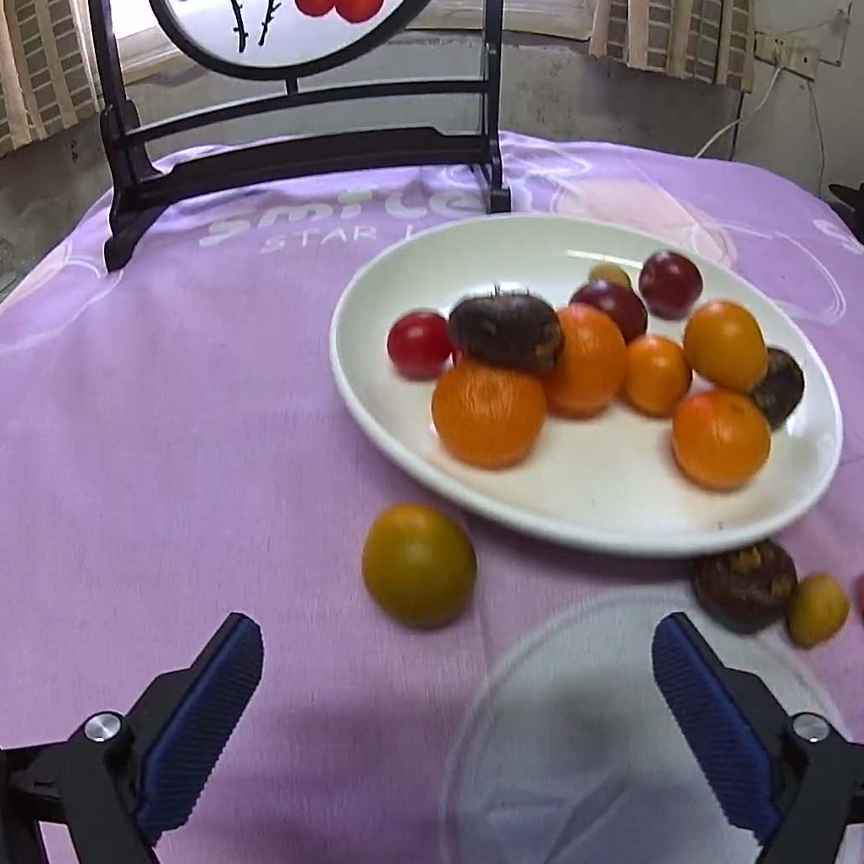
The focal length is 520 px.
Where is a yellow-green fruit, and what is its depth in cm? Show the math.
Position in the image: (419, 566)
Edge pixels: (400, 621), (437, 510)
Size in the image = √((437 - 400)² + (621 - 510)²) = 117 px
Real size ≈ 3.8 cm
Depth = focal length × real size / size in the image = 520 × 3.8 / 117 = 16.9 cm
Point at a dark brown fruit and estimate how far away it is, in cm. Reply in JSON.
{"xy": [776, 394], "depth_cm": 20.9}
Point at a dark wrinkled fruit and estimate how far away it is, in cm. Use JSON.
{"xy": [748, 586], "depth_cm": 16.2}
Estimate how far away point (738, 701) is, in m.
0.076
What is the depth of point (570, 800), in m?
0.139
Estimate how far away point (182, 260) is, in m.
0.340
